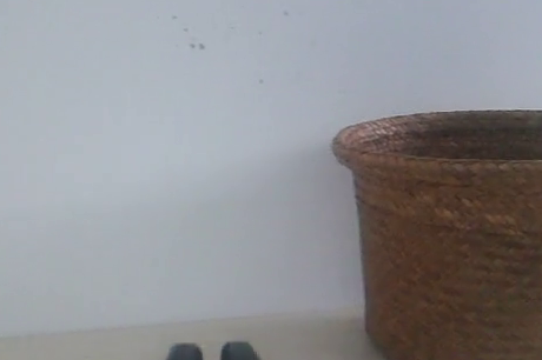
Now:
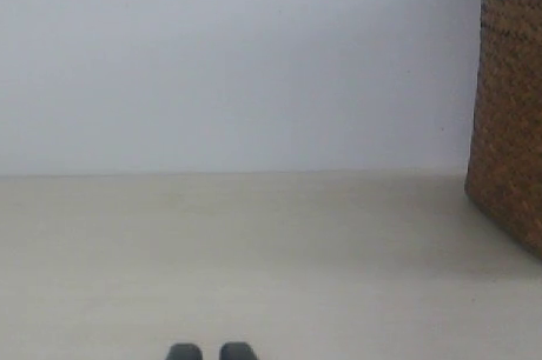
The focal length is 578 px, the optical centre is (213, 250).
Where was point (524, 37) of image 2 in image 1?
[391, 212]
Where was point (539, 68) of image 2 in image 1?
[407, 239]
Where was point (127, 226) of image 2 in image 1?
out of view
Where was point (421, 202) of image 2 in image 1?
[328, 349]
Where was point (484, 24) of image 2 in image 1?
[357, 196]
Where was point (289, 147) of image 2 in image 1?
[201, 301]
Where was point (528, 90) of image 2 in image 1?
[401, 255]
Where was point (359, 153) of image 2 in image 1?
[268, 302]
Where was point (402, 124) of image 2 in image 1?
[302, 274]
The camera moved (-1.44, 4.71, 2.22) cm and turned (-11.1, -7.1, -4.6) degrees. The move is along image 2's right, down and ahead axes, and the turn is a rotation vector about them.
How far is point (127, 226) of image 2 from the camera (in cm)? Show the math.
Same point in image 1: out of view, so can't triangulate
Depth by eye ≈ 56.8 cm
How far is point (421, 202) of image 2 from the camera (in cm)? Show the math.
Same point in image 1: (328, 349)
Lens distortion: small
Without the rotation = (328, 349) rotated by (11.1, 7.1, 4.6) degrees = (398, 249)
Parallax in y = 249 − 202 = 47 px
Pixels from centre = 249 − 250 = -1 px
Depth = (focal length × move down − pixels from centre × move ahead) / parallax = (578 × 4.71 − (-1) × 2.22) / 47 = (2722.38 − (-2.22)) / 47 = 2724.6 / 47 = 58.0 cm
